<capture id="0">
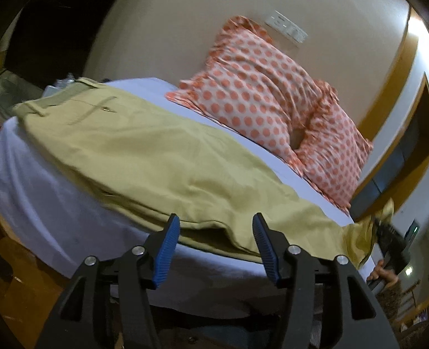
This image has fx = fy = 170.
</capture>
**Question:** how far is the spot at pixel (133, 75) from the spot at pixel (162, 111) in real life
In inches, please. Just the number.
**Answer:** 19.9

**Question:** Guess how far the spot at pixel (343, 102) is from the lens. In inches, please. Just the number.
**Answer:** 23.4

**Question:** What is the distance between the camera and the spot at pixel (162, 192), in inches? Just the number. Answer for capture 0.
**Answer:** 5.8

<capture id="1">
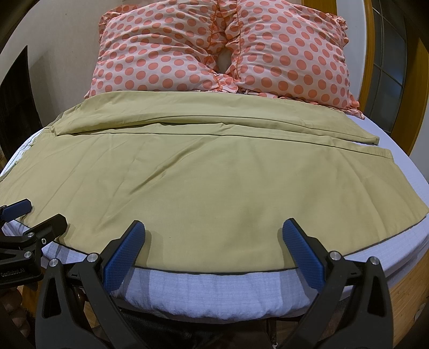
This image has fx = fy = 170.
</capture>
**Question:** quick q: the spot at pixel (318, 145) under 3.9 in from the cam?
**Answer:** No.

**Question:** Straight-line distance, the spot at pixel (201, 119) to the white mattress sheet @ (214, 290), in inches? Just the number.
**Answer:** 8.7

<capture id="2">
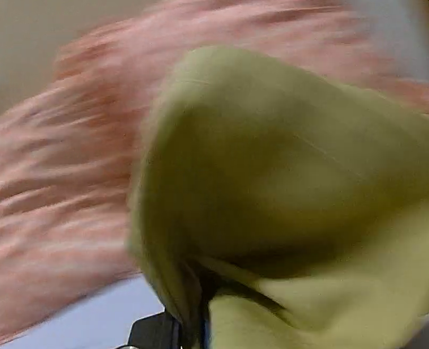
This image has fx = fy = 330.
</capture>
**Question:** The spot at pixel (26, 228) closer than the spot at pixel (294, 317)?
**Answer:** No.

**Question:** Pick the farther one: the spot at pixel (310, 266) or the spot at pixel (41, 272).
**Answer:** spot at pixel (41, 272)

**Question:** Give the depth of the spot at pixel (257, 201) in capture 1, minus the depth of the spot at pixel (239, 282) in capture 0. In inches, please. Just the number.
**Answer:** -1.6

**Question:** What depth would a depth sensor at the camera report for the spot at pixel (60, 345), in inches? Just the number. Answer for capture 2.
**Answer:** 13.8

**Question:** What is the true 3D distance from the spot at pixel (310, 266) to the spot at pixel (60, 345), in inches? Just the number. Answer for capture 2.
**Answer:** 15.7

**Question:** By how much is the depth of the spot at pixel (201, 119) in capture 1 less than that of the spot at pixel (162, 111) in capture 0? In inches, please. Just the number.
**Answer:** 2.4

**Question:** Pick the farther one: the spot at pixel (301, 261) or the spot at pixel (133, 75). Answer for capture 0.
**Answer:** spot at pixel (133, 75)

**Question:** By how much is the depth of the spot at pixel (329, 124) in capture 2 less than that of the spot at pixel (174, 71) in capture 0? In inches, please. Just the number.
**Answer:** 20.4

